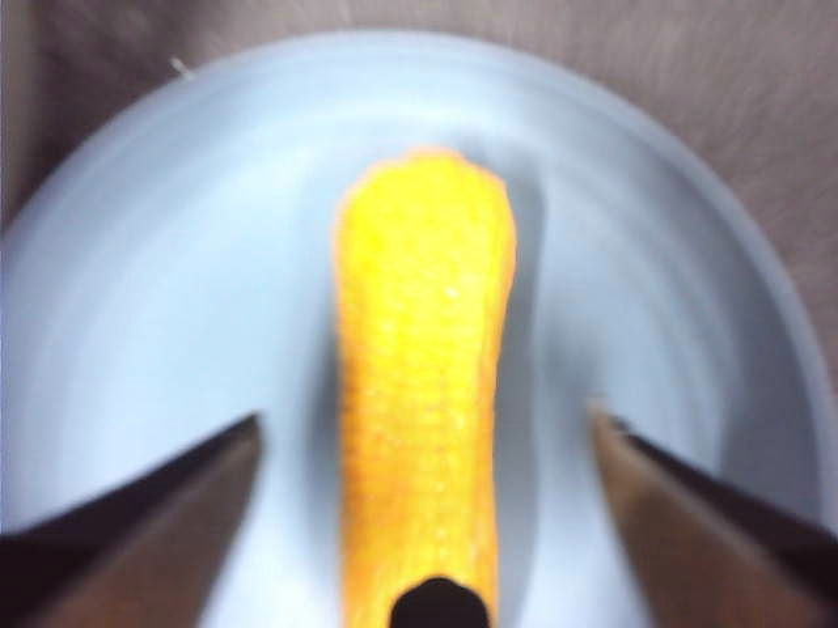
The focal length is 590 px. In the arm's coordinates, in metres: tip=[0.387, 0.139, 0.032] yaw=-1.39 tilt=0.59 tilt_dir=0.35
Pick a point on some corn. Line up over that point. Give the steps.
Corn: pixel (422, 433)
Going straight down, the gripper lands at: (428, 426)
Offset right in the picture ≈ 0.000 m
Offset up in the picture ≈ -0.001 m
Picture right, in the arm's axes = (cos(yaw), sin(yaw)) = (cos(-1.39), sin(-1.39)) = (0.180, -0.984)
Picture up, in the arm's axes = (-sin(yaw), cos(yaw)) = (0.984, 0.180)
Move = offset right * picture right + offset up * picture up = 0.000 * (0.180, -0.984) + (-0.001) * (0.984, 0.180) = (-0.001, 0.000) m
New position = tip + move = (0.387, 0.139) + (-0.001, 0.000) = (0.386, 0.139) m
Distance to move = sqrt((-0.001)^2 + 0.000^2) = 0.001 m
Lined up before moving (within 0.02 m)? 0.001 < 0.02, so yes
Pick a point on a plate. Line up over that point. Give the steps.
Plate: pixel (159, 301)
Going straight down, the gripper lands at: (428, 426)
Offset right in the picture ≈ -0.075 m
Offset up in the picture ≈ 0.033 m
Picture right, in the arm's axes = (cos(yaw), sin(yaw)) = (cos(-1.39), sin(-1.39)) = (0.180, -0.984)
Picture up, in the arm's axes = (-sin(yaw), cos(yaw)) = (0.984, 0.180)
Move = offset right * picture right + offset up * picture up = -0.075 * (0.180, -0.984) + 0.033 * (0.984, 0.180) = (0.019, 0.080) m
New position = tip + move = (0.387, 0.139) + (0.019, 0.080) = (0.406, 0.219) m
Distance to move = sqrt(0.019^2 + 0.080^2) = 0.082 m
Lined up before moving (within 0.02 m)? 0.082 >= 0.02, so no
